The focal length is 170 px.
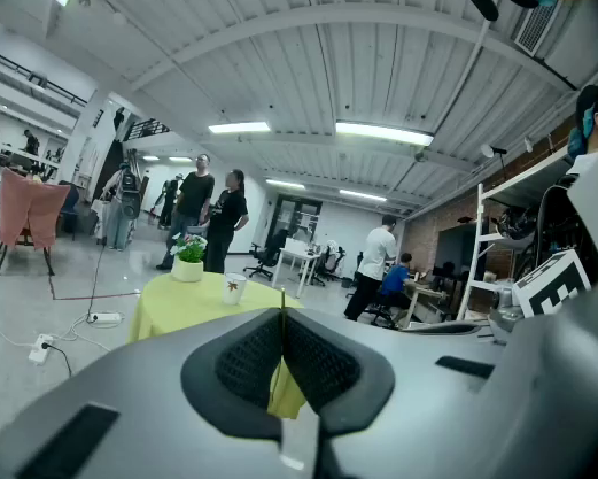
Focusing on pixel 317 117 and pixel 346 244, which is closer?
pixel 317 117

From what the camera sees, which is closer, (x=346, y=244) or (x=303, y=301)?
(x=303, y=301)

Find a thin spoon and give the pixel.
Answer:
(282,298)

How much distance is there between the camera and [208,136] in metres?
3.558

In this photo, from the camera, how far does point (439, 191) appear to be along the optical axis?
150.46 inches

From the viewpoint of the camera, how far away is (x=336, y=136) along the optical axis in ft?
9.494

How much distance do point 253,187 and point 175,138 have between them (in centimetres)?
286.6

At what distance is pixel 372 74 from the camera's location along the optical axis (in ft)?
4.795

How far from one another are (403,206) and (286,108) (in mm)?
4472

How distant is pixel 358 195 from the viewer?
5.017 metres

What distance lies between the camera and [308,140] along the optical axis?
302.3cm

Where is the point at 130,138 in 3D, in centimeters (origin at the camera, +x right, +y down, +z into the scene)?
(-580.0, -344.3, 378.7)

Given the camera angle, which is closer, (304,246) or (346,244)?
(304,246)

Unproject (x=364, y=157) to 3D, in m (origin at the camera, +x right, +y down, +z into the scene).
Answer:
(1.444, -1.731, 3.440)

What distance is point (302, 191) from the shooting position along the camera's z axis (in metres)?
5.341

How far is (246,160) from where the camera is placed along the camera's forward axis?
4.849 metres

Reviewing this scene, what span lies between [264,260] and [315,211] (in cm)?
255.2

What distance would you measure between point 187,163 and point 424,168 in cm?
636.1
